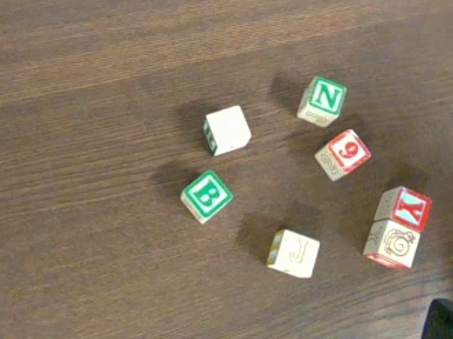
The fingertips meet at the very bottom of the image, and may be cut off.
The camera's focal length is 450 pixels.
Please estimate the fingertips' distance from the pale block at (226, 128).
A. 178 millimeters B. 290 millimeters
B
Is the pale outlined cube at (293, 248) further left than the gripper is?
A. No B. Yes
A
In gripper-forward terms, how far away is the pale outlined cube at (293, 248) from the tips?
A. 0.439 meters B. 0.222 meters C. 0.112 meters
B
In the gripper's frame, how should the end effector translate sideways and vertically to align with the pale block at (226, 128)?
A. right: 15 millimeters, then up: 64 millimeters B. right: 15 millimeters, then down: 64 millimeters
B
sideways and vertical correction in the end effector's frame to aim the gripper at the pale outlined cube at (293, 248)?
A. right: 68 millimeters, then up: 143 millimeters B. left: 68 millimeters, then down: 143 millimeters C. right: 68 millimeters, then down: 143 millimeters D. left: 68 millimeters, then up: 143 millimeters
C
